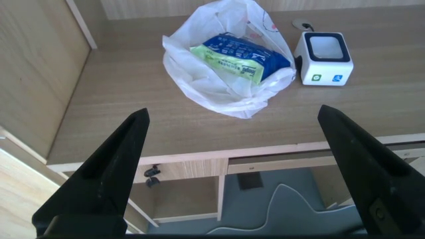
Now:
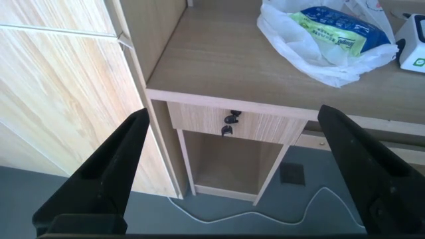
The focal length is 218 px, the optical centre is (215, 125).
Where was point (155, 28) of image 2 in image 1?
[43, 96]
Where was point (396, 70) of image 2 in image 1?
[299, 87]
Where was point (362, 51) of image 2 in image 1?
[262, 79]
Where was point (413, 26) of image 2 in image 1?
[304, 45]
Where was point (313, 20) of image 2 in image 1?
[216, 51]
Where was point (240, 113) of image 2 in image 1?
[159, 165]
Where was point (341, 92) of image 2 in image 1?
[252, 122]
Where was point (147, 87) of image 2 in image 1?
[48, 163]
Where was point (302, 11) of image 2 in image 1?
[204, 43]
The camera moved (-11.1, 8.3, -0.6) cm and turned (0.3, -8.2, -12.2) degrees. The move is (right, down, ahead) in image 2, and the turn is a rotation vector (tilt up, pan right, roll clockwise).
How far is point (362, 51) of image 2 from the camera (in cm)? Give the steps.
In image 1: (262, 79)
Lens distortion: small
With the camera's turn undone = (262, 79) rotated by (-0.3, 8.2, 12.2) degrees = (305, 93)
Shift in x = 305 − 362 = -57 px
Pixels from centre = 305 − 215 = 90 px
Depth = (focal length × move right − pixels from centre × move ahead) / shift = (218 × (-11.1) − 90 × (-0.6)) / (-57) = (-2419.8 − (-54)) / (-57) = -2365.8 / (-57) = 41.5 cm
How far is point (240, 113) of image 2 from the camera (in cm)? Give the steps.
In image 1: (159, 165)
Lens distortion: small
With the camera's turn undone = (159, 165) rotated by (-0.3, 8.2, 12.2) degrees = (184, 156)
Shift in x = 184 − 240 = -56 px
Pixels from centre = 184 − 215 = -31 px
Depth = (focal length × move right − pixels from centre × move ahead) / shift = (218 × (-11.1) − (-31) × (-0.6)) / (-56) = (-2419.8 − 18.6) / (-56) = -2438.4 / (-56) = 43.5 cm
